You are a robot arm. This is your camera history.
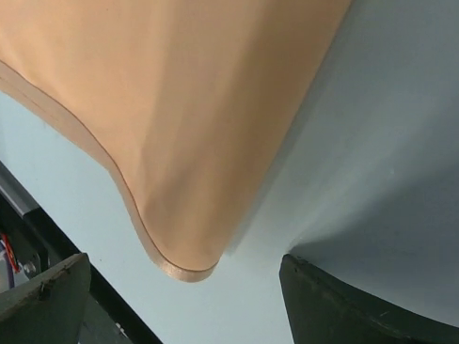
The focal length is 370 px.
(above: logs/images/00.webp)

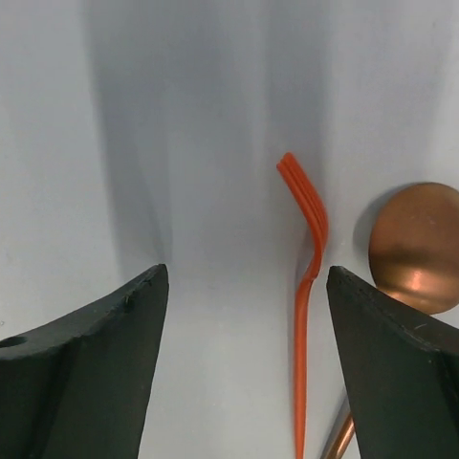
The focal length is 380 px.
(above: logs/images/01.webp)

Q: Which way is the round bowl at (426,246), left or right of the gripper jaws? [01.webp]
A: Compared with the jaws, the round bowl at (426,246) is off to the right.
